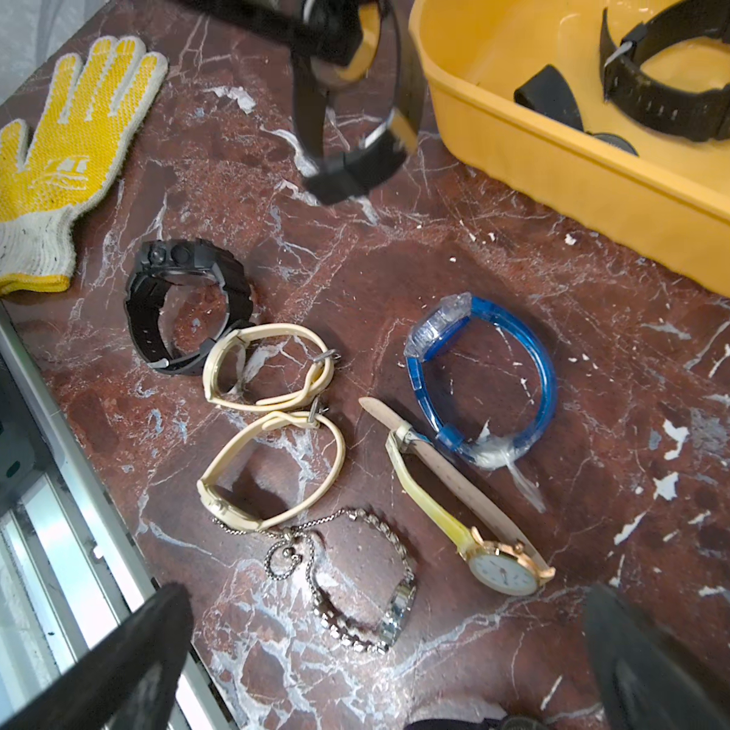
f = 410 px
**What translation of the gripper, in its own frame, lands the fingertips on the yellow storage box seen at (636, 208) in cm? A rough figure will do.**
The gripper-frame move from the fingertips to the yellow storage box seen at (636, 208) is 11 centimeters right, 6 centimeters up and 13 centimeters forward.

